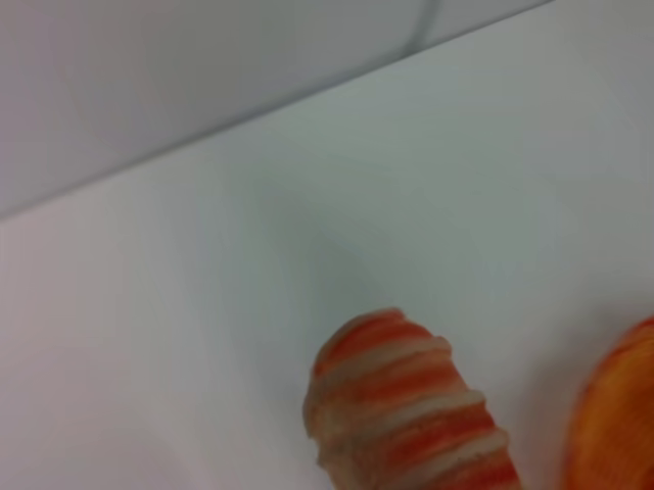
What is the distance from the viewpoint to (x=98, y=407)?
28.9cm

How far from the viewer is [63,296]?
1.030 ft

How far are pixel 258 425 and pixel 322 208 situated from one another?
0.446 ft

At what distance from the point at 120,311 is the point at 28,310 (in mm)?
43

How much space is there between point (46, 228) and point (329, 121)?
186mm

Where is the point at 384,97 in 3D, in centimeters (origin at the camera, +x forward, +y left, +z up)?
(43.5, -4.5, 10.5)

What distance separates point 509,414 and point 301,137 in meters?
0.207

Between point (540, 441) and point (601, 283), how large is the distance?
11.8 centimetres

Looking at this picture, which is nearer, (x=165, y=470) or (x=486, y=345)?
(x=165, y=470)

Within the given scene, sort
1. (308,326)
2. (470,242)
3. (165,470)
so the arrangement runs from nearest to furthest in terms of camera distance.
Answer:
(165,470)
(308,326)
(470,242)

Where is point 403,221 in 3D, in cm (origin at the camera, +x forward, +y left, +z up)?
(38.2, -5.1, 1.7)

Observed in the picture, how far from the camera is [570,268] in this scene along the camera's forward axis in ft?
1.277

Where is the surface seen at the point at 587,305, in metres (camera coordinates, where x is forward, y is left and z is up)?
(0.377, -0.160, -0.035)

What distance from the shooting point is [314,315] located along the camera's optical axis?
13.20 inches

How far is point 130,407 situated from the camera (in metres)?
0.292

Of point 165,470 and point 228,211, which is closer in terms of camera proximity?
point 165,470

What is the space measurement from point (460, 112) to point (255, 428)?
0.267 meters

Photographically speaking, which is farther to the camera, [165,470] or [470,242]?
[470,242]

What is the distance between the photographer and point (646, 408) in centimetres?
33.7

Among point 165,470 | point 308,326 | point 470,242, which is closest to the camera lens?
point 165,470

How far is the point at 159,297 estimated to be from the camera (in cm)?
32.4

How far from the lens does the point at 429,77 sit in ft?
1.495

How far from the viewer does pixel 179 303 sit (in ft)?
1.063
